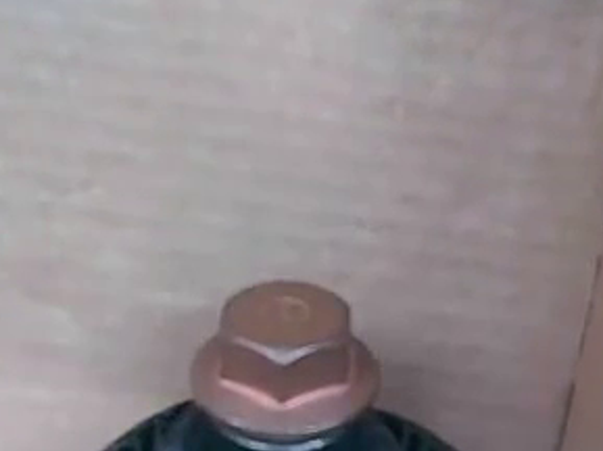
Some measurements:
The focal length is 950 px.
1. Which way, right or left, should you tell someone standing in front of the camera and facing it to turn so the cardboard box at (99, 44) is straight ahead?
A. right
B. left
A
2. If you push the cardboard box at (99, 44) toward the centre of the photo, on which side of it are you, left or right?
A. right
B. left
B
